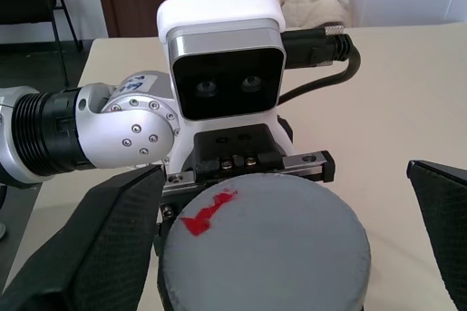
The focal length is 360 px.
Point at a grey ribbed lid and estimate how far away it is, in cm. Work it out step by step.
Location: (267, 286)
Edges: (163, 267), (369, 267)
Size in the image = 369 - 163 = 206 px
True size ≈ 4.4 cm
Distance = focal length · true size / size in the image = 360 · 4.4 / 206 = 7.7 cm
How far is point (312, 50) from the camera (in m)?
0.158
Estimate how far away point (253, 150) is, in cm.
15.4
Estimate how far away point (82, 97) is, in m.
0.225
